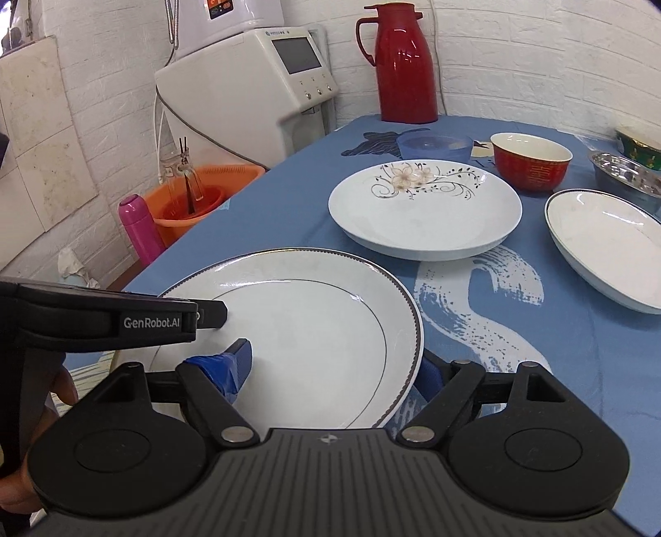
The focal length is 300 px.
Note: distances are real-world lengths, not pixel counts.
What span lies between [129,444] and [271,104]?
68.8 centimetres

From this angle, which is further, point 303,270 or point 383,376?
point 303,270

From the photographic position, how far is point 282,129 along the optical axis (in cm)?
64.7

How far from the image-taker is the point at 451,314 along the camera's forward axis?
0.635 ft

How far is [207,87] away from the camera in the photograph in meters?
0.621

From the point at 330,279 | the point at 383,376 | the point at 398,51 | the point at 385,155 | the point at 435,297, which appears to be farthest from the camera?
the point at 398,51

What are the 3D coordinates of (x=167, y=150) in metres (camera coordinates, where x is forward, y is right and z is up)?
(0.832, -0.519, 0.379)

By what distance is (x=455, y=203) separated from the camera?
11.56 inches

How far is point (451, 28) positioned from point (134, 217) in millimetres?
806

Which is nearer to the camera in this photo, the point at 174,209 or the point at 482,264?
the point at 482,264

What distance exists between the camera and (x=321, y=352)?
6.00 inches

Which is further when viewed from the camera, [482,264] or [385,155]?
[385,155]

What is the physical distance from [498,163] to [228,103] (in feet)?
2.009

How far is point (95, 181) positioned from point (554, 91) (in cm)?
120.8

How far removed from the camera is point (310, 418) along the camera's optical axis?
123 mm

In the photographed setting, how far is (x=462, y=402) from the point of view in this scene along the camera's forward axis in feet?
0.222

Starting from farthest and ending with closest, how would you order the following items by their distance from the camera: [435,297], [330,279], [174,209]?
[174,209] > [435,297] > [330,279]

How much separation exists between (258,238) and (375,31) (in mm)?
619

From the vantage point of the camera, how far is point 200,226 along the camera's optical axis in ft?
1.180

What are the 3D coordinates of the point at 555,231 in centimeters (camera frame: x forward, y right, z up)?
(21.1, 19.2, 3.3)

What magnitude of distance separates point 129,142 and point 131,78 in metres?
0.209

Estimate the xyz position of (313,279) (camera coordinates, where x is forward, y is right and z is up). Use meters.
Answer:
(0.191, -0.010, -0.006)

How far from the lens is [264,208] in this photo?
0.361m
